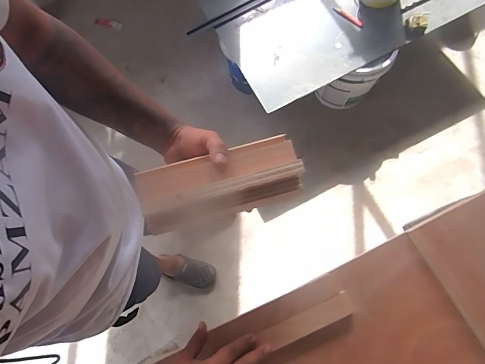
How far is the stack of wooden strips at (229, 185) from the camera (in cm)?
43.6
